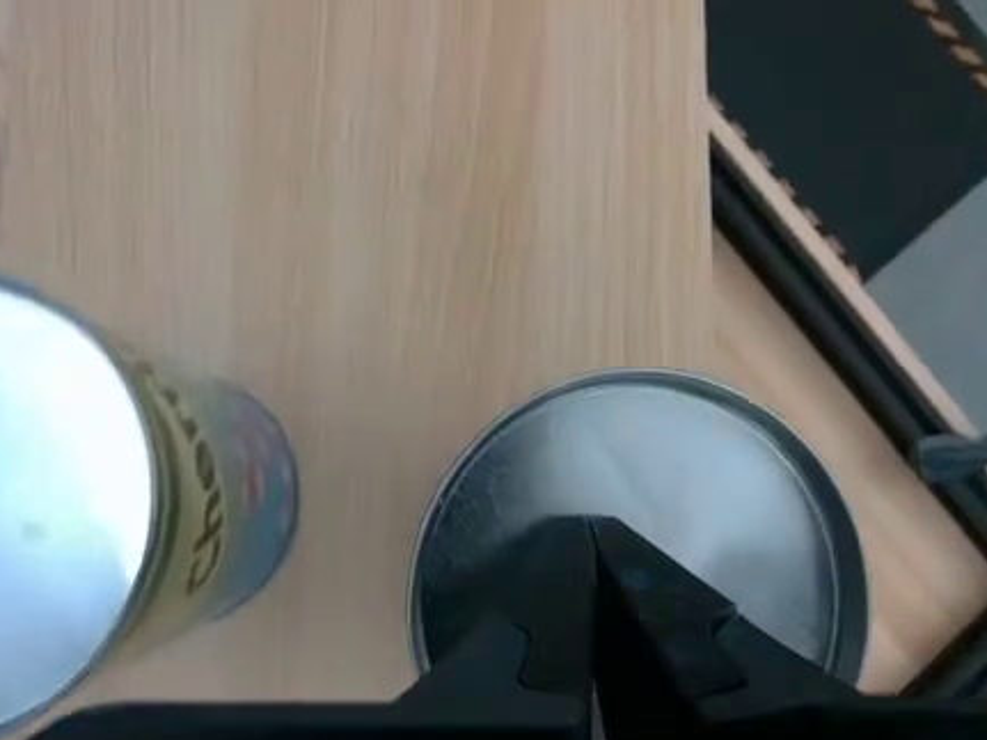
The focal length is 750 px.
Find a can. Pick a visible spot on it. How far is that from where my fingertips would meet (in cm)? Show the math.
Where the fingertips would meet: at (598, 546), depth ≈ 10.9 cm
Can: at (49, 489), depth ≈ 10.4 cm
Forward = object depth - fingertip depth = 10.4 - 10.9 = -0.5 cm
Right of the fingertips ≈ -7.8 cm
Down from the fingertips ≈ -0.9 cm
Distance = sqrt(forward^2 + right^2 + down^2) = sqrt((-0.5)^2 + (-7.8)^2 + (-0.9)^2) = 7.9 cm
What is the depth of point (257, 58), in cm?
21.1
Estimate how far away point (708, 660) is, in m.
0.065
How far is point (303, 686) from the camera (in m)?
0.194
